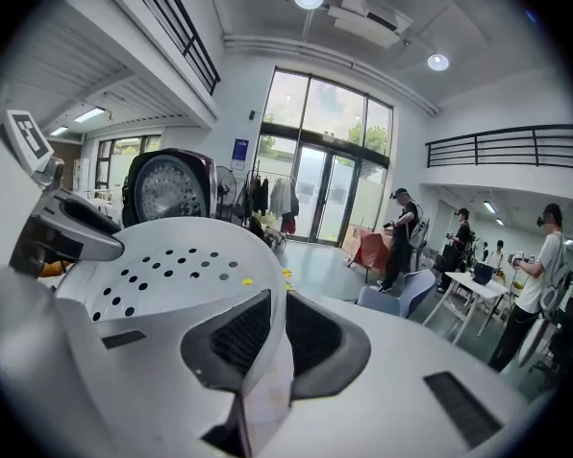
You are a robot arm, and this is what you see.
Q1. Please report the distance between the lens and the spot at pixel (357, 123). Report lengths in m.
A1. ~2.995 meters

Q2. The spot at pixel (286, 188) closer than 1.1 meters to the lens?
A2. no

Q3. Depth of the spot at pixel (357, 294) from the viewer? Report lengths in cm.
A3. ~190.7 centimeters

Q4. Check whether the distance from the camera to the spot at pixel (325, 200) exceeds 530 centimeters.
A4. no

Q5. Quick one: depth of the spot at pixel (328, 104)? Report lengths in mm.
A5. ~2812 millimeters

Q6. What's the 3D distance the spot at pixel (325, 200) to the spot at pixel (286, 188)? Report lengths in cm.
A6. ~115.1 centimeters

